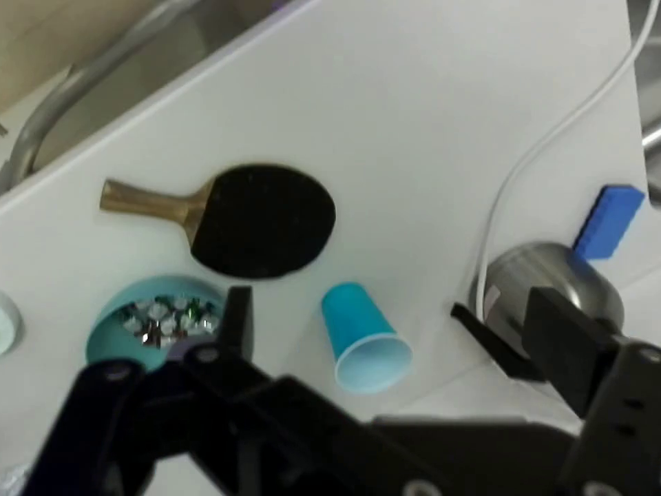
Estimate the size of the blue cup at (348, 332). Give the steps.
Actual size ≈ 12.6 cm
Edges: (322, 299), (390, 386)
Size in pixels = √((390 - 322)² + (386 - 299)²) = 110 px
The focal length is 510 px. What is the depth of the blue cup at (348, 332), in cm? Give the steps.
Distance from the camera = focal length · actual size / size in pixels = 510 · 12.6 / 110 = 58.4 cm
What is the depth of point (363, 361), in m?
0.56
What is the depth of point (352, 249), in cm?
58.9
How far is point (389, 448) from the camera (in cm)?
7.8
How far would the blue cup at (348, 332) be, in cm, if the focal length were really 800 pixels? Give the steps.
Distance from the camera = focal length · actual size / size in pixels = 800 · 12.6 / 110 = 91.6 cm
